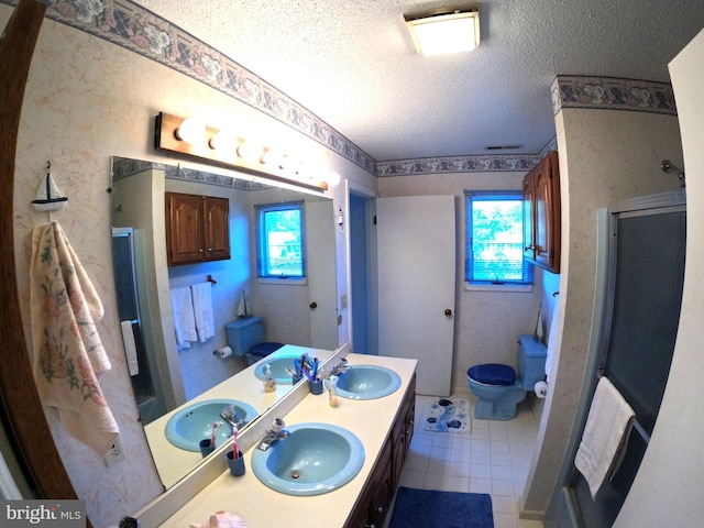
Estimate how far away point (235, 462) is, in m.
1.165
